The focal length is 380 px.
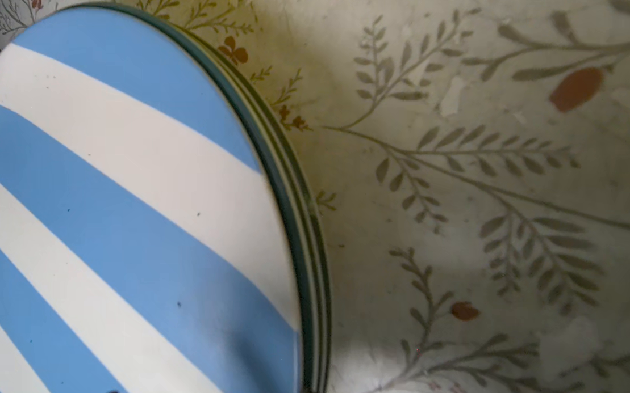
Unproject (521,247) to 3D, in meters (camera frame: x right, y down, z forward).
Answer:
(0.052, 0.013, 0.120)

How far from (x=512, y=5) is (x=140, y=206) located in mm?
117

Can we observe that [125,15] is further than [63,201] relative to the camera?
No

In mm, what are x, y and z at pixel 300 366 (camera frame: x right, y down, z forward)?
(-5, 39, 97)

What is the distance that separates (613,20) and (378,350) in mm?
101

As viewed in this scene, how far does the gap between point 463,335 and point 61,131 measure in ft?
0.50

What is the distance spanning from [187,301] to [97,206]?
0.05 m

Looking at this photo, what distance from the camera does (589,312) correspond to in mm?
117

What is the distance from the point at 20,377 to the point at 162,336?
10.4 cm

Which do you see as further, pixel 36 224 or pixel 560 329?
pixel 36 224

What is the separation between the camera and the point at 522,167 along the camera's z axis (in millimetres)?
119

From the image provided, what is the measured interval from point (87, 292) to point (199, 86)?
0.09m

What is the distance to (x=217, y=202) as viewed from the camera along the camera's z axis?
0.342 feet

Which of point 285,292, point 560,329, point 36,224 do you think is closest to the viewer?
point 285,292

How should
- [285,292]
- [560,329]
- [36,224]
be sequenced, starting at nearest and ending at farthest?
[285,292], [560,329], [36,224]

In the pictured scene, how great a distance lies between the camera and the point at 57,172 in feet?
0.43

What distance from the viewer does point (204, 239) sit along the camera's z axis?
107 millimetres

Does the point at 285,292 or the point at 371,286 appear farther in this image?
the point at 371,286

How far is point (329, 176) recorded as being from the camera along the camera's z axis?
13.5 cm

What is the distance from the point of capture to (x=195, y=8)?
14.8cm

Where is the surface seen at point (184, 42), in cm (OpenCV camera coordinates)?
(-3.9, -4.3, 10.8)

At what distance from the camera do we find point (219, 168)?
103mm

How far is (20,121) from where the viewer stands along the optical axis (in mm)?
139
